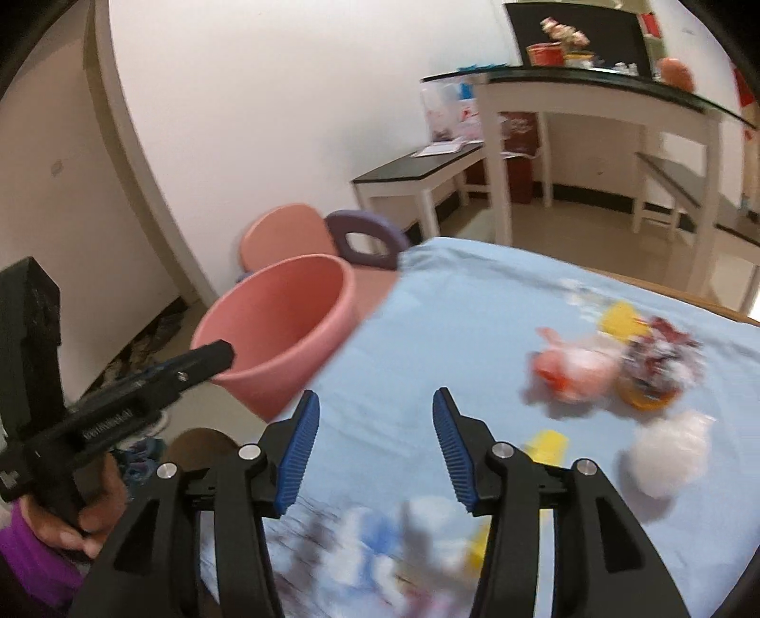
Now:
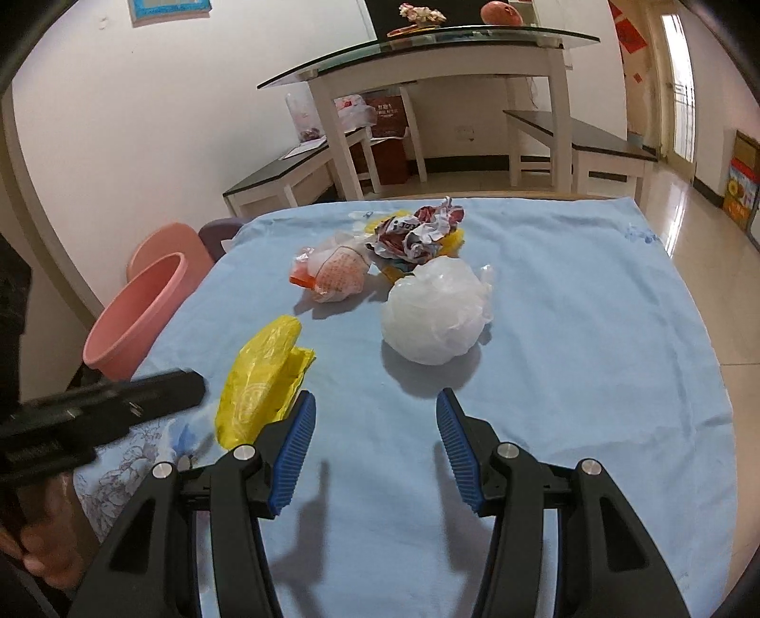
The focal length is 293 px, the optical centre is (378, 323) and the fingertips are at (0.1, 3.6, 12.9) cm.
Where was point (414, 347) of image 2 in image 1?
[660, 488]
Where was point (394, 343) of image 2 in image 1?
[640, 478]
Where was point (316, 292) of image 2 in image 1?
[567, 396]
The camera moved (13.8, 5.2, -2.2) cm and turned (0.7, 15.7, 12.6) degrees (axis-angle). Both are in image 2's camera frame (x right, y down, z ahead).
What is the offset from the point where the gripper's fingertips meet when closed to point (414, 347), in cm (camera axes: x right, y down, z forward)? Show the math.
Same point in image 1: (660, 488)
Lens distortion: too large to triangulate
Depth: about 15.5 cm
Right of the camera = (x - centre x) * depth / focal length = (414 - 378) * 15.5 / 293 = 1.9 cm
Down from the camera = (y - centre y) * depth / focal length = (347 - 323) * 15.5 / 293 = 1.3 cm
Offset = (right, down, depth) - fingertips = (1.9, 1.3, 15.5) - (0.1, 3.6, 12.9) = (1.8, -2.3, 2.6) cm
Between the fingers? no
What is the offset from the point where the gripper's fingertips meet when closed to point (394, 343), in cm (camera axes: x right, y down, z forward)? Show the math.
Same point in image 1: (640, 478)
Lens distortion: too large to triangulate
Depth: about 16.4 cm
Right of the camera = (x - centre x) * depth / focal length = (394 - 378) * 16.4 / 293 = 0.9 cm
Down from the camera = (y - centre y) * depth / focal length = (343 - 323) * 16.4 / 293 = 1.1 cm
Offset = (right, down, depth) - fingertips = (0.9, 1.1, 16.4) - (0.1, 3.6, 12.9) = (0.8, -2.5, 3.5) cm
Between the fingers? no
